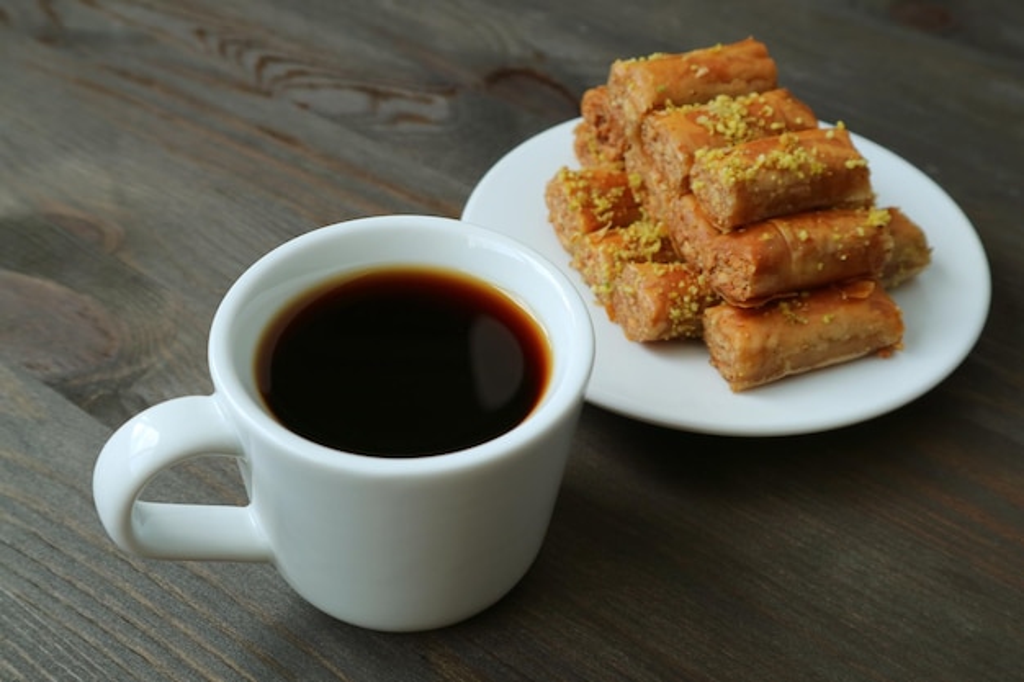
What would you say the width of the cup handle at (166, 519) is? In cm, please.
3.5

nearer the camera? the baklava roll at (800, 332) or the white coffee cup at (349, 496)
white coffee cup

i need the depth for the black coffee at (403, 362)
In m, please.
0.411

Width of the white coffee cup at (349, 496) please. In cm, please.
9.2

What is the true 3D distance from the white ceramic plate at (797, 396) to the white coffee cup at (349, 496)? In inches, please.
6.2

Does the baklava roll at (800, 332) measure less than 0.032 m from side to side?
Yes.

